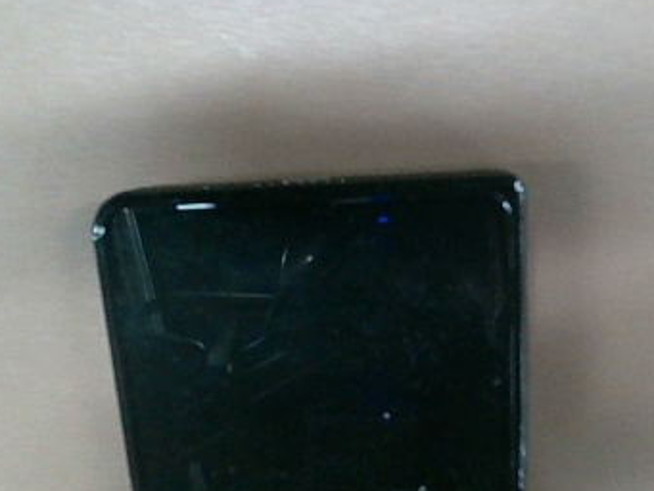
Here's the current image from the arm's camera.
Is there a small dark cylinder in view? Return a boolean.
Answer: false
